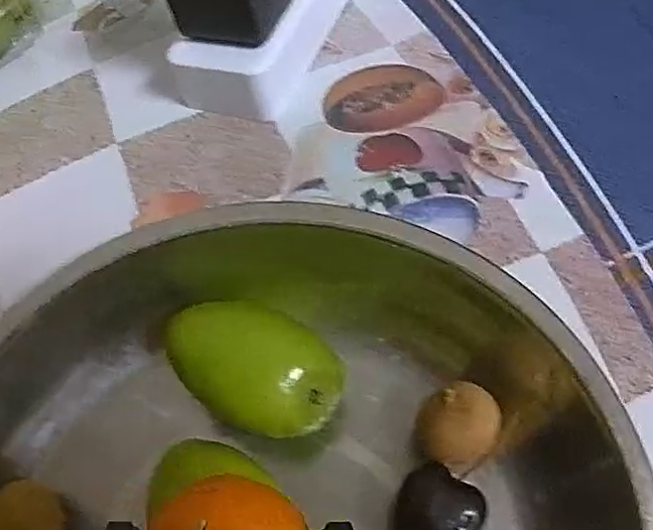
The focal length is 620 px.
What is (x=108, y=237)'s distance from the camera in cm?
23.7

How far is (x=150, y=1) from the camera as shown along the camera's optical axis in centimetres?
31.3

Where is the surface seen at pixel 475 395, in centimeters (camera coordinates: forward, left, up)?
(17.3, -4.4, -3.6)

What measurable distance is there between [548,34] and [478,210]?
0.118m

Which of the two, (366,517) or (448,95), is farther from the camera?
(448,95)

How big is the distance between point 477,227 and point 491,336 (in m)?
0.055

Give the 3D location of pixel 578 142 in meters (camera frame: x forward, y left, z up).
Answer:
(0.243, -0.106, 0.054)

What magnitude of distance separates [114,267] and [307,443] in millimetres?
85

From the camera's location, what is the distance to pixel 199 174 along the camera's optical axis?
0.815 feet

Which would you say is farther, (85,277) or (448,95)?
(448,95)

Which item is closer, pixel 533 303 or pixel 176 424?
pixel 533 303

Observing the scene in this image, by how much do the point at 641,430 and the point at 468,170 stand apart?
0.115 metres

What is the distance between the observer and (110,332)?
0.202 m

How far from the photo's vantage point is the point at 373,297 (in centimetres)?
20.0

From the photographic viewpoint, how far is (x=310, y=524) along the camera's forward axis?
17.8cm

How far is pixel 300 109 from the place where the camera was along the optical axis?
26.2 cm

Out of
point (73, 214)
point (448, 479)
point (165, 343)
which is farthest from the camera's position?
point (73, 214)

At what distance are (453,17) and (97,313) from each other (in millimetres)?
217

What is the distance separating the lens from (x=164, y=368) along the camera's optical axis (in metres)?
0.206

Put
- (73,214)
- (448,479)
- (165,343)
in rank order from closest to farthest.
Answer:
(448,479) → (165,343) → (73,214)

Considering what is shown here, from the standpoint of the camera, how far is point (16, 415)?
187 mm

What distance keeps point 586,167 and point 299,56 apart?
128mm

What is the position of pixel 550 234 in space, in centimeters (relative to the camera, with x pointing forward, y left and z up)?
(22.2, -8.4, 1.4)
